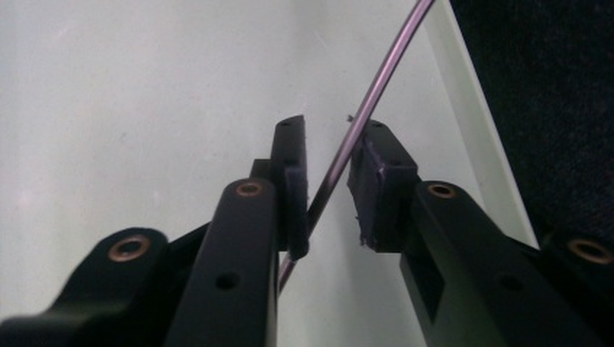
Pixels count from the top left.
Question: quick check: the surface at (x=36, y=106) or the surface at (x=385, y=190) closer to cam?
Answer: The surface at (x=385, y=190)

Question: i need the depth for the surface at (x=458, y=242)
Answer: 6.0 centimeters

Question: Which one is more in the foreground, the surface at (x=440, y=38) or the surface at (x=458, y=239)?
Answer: The surface at (x=458, y=239)

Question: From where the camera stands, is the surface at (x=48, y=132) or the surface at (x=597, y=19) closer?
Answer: The surface at (x=597, y=19)

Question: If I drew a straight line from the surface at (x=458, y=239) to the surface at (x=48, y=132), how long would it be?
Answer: 20.4 centimeters

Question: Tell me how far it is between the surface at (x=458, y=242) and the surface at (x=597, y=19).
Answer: 15.5 centimeters

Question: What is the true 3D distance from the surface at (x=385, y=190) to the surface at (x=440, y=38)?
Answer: 11.5 centimeters

